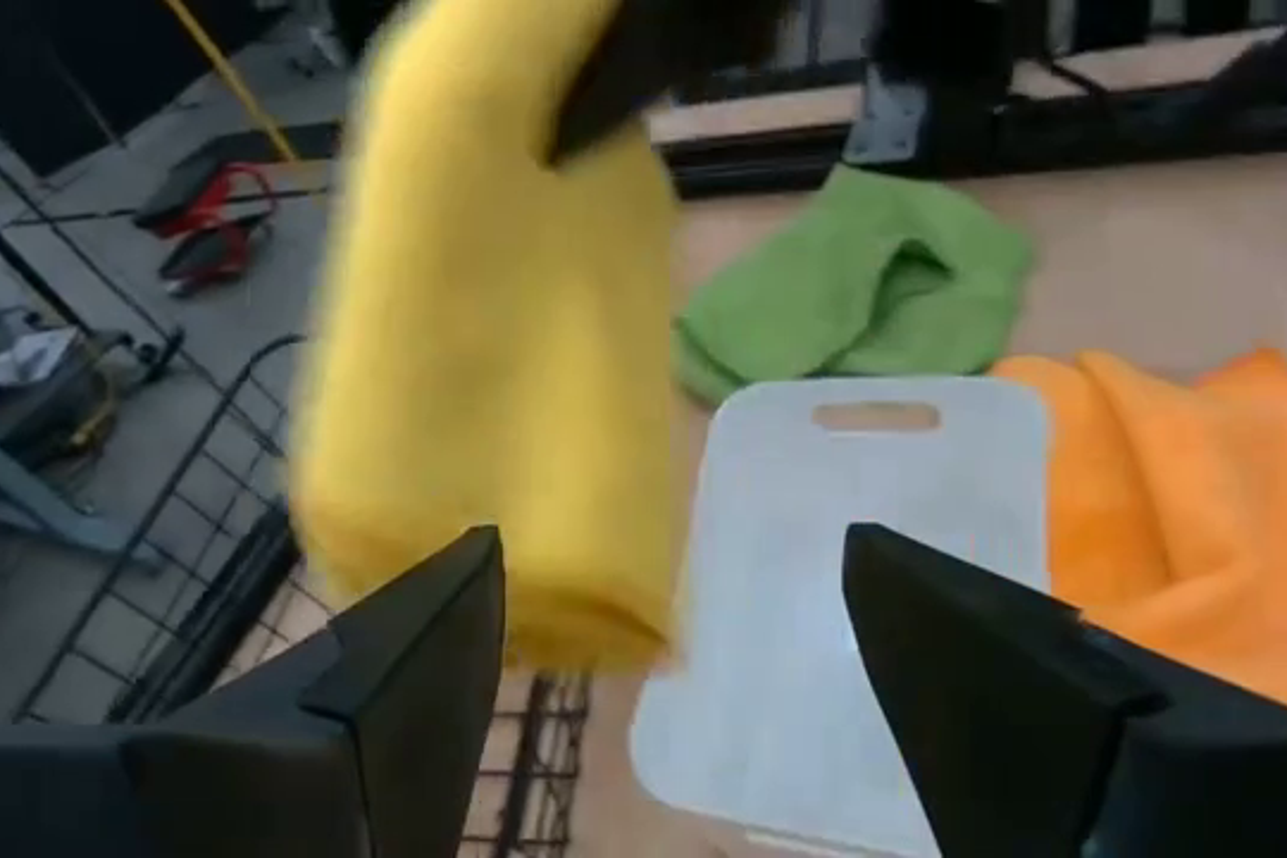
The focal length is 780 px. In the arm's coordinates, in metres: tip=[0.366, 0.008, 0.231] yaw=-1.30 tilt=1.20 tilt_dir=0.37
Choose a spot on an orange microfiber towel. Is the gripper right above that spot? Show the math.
Orange microfiber towel: at (1204, 468)
Where the gripper would land: below the picture
Error right in the picture ≈ 0.199 m
Error up in the picture ≈ 0.162 m
Picture right, in the arm's axes = (cos(yaw), sin(yaw)) = (cos(-1.30), sin(-1.30)) = (0.267, -0.964)
Picture up, in the arm's axes = (-sin(yaw), cos(yaw)) = (0.964, 0.267)
Move = error right × picture right + error up × picture up = 0.199 × (0.267, -0.964) + 0.162 × (0.964, 0.267) = (0.209, -0.149) m
Goal = tip + move = (0.366, 0.008) + (0.209, -0.149) = (0.575, -0.141) m
Length of the move = √(0.209² + (-0.149)²) = 0.257 m
Lined up (within 0.02 m)? 0.257 ≥ 0.02, so no
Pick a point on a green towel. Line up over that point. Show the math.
Green towel: at (875, 294)
Where the gripper would land: below the picture
Error right in the picture ≈ 0.110 m
Error up in the picture ≈ 0.343 m
Picture right, in the arm's axes = (cos(yaw), sin(yaw)) = (cos(-1.30), sin(-1.30)) = (0.267, -0.964)
Picture up, in the arm's axes = (-sin(yaw), cos(yaw)) = (0.964, 0.267)
Move = error right × picture right + error up × picture up = 0.110 × (0.267, -0.964) + 0.343 × (0.964, 0.267) = (0.360, -0.014) m
Goal = tip + move = (0.366, 0.008) + (0.360, -0.014) = (0.726, -0.006) m
Length of the move = √(0.360² + (-0.014)²) = 0.360 m
Lined up before moving (within 0.02 m)? 0.360 ≥ 0.02, so no
